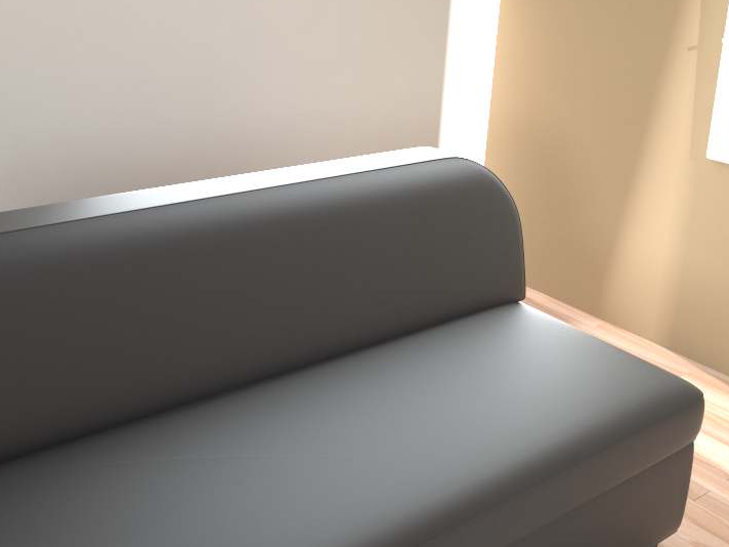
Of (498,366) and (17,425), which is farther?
(498,366)

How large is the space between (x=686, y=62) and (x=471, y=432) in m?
1.84

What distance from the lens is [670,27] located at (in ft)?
10.4

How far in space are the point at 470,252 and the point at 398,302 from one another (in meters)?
0.30

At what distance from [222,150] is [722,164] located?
1717 millimetres

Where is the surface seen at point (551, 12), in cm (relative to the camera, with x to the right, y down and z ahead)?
(75, -103, 353)

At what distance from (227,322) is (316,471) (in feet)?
1.35

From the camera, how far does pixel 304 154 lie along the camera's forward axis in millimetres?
3310

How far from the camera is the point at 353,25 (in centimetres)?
325

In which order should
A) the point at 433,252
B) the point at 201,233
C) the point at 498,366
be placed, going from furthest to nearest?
the point at 433,252, the point at 498,366, the point at 201,233

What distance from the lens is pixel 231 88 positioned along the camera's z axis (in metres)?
3.01

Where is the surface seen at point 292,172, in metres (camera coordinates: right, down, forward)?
(-0.19, -0.26, 2.33)

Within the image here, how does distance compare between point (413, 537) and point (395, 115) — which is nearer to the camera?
point (413, 537)

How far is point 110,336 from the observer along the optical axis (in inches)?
72.7

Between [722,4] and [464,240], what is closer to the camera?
[464,240]

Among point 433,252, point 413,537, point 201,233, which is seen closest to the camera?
point 413,537

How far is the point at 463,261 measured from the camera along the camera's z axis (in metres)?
2.47

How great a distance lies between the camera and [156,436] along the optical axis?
1.83 meters

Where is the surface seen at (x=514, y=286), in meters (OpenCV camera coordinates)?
(0.42, 0.03, 2.59)

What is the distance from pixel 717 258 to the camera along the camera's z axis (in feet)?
10.7

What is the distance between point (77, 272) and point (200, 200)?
14.2 inches

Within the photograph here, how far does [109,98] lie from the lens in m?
2.73

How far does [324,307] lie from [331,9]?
1.43m
